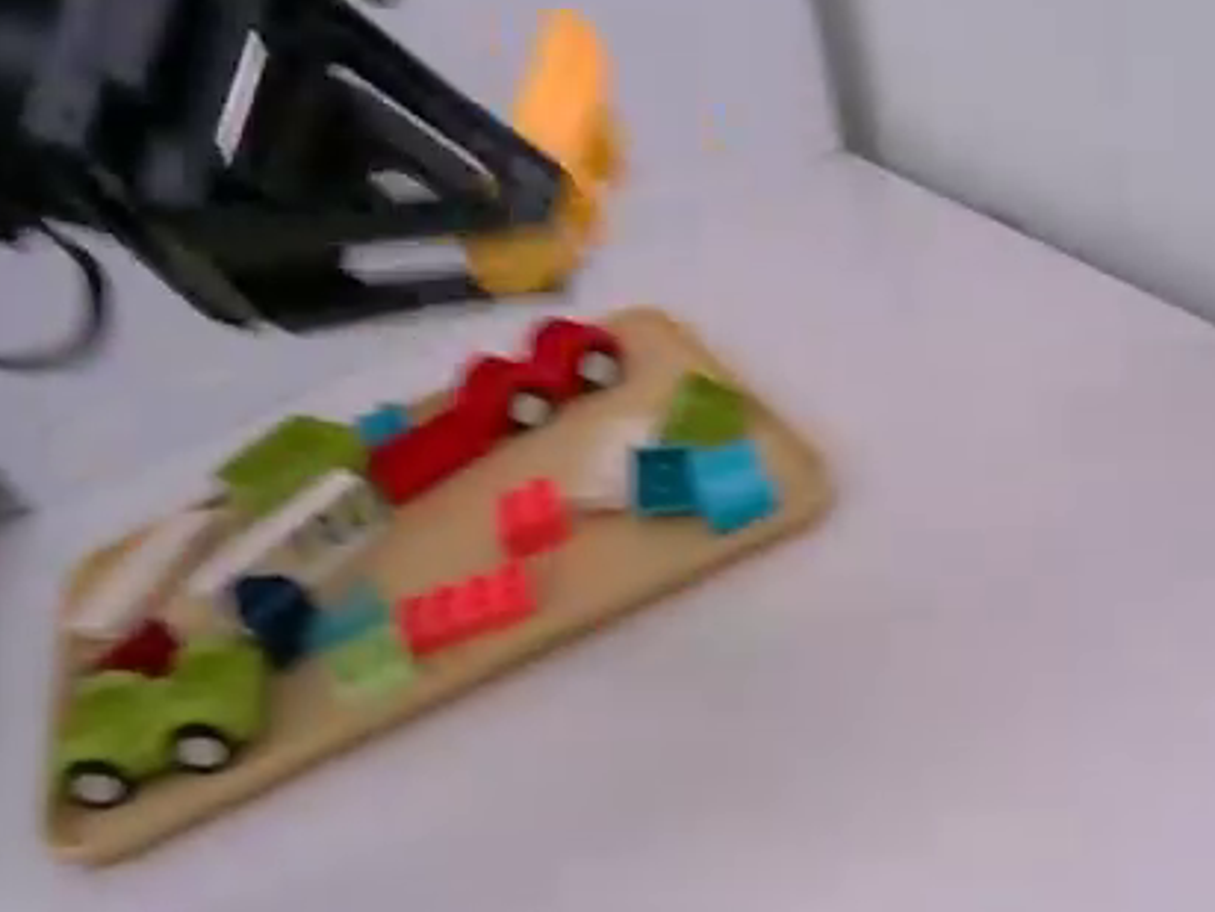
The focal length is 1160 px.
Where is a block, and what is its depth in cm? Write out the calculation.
Position in the image: (535, 517)
Opposite edges: (499, 531), (565, 505)
Apparent size = √((565 - 499)² + (531 - 505)²) = 71 px
Real size ≈ 3.3 cm
Distance from the camera = focal length × real size / apparent size = 1160 × 3.3 / 71 = 53.9 cm
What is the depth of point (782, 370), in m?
0.63
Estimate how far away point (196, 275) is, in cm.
28.6
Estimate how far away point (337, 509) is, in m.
0.59
